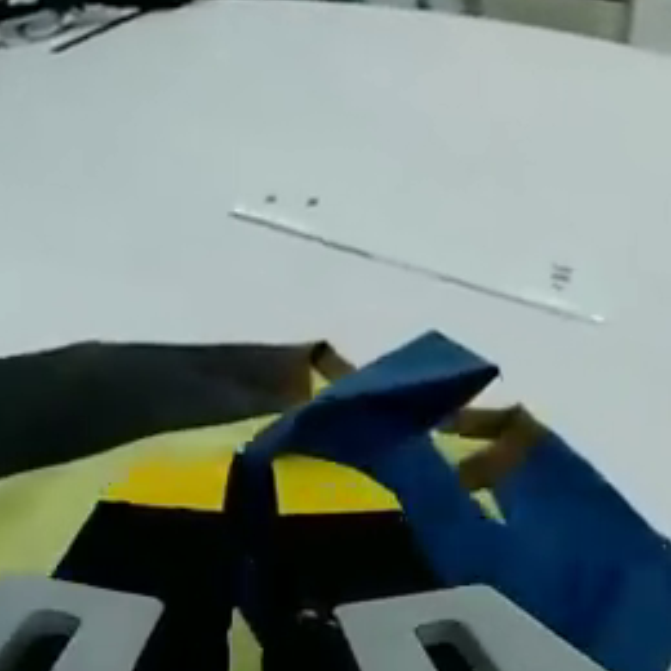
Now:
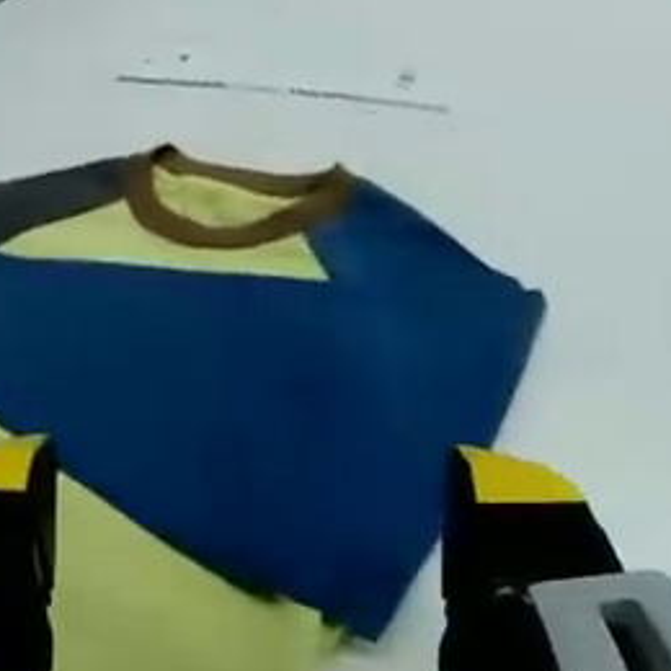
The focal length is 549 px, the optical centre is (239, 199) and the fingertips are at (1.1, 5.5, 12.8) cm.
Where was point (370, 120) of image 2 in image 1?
[519, 324]
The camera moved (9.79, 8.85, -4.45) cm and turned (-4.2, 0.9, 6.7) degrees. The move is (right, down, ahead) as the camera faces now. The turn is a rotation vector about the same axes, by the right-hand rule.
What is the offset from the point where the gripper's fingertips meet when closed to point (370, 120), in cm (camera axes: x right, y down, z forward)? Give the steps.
In image 1: (519, 324)
Lens distortion: too large to triangulate
Depth by eye ~ 34.7 cm
Right of the camera ~ 8.5 cm
Down from the camera ~ -5.2 cm
From the fingertips = (right, down, depth) - fingertips = (8.5, -5.2, 34.7) - (1.1, 5.5, 12.8) = (7.4, -10.7, 21.9) cm
Would the fingertips close on that exact spot? no
